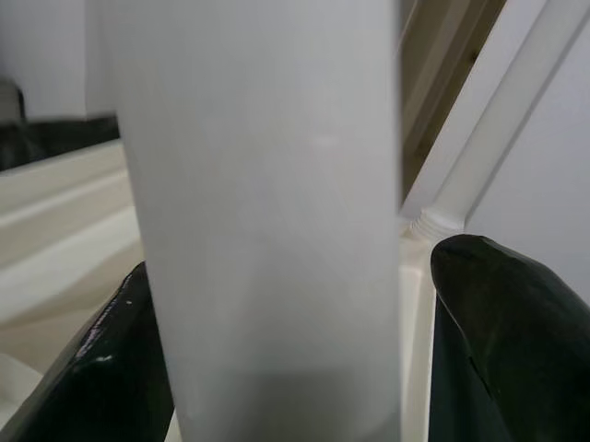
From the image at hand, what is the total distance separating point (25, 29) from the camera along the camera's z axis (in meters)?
0.813

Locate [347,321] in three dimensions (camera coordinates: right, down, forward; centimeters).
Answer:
(0.8, 1.7, 6.0)

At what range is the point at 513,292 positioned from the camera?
0.228 feet

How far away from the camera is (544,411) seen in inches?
2.38

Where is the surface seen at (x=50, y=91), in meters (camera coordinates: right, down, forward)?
(-0.538, -0.275, 0.817)

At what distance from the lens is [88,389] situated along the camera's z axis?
2.27 inches

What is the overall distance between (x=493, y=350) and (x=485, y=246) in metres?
0.024

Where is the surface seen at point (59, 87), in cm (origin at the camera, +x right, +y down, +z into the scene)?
(-51.1, -28.0, 80.6)

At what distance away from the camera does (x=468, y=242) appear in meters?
0.091

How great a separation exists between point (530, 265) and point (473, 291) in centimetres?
1.2

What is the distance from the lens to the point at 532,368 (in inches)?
2.47

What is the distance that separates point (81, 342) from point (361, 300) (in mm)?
47

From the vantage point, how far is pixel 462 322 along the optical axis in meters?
0.083

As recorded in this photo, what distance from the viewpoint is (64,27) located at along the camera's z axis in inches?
30.38

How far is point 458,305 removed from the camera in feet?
0.276
